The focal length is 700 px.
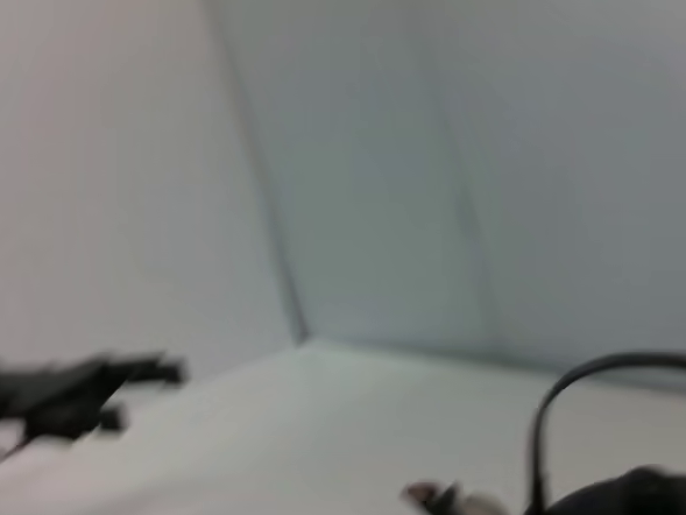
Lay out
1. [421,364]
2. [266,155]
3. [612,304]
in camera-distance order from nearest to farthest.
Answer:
[612,304], [421,364], [266,155]

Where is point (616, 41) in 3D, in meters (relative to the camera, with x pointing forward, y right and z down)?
(0.553, 0.214, -0.169)

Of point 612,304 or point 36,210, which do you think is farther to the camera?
point 36,210

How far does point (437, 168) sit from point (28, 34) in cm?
51.8

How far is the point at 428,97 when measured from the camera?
0.734m

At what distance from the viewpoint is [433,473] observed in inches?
21.57

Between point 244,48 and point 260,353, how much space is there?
1.416 ft

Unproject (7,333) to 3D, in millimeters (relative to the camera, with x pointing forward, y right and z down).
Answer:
(843, -392, 89)

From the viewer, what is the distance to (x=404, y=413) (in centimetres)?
69.0

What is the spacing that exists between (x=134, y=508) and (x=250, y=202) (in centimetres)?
51.3

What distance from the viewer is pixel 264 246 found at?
41.00 inches

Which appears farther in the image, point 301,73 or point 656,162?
point 301,73

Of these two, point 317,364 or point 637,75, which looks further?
point 317,364

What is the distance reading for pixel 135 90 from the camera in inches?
36.84

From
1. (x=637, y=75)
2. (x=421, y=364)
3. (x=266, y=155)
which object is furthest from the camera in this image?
(x=266, y=155)

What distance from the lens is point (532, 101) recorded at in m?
0.633

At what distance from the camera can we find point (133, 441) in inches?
31.50

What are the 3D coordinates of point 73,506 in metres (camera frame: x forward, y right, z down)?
(0.651, -0.244, 0.226)

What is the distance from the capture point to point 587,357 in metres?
0.674

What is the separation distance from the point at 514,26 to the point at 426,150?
173 millimetres

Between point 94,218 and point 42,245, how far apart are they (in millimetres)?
70

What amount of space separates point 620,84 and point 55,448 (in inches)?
28.28

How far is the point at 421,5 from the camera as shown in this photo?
703mm
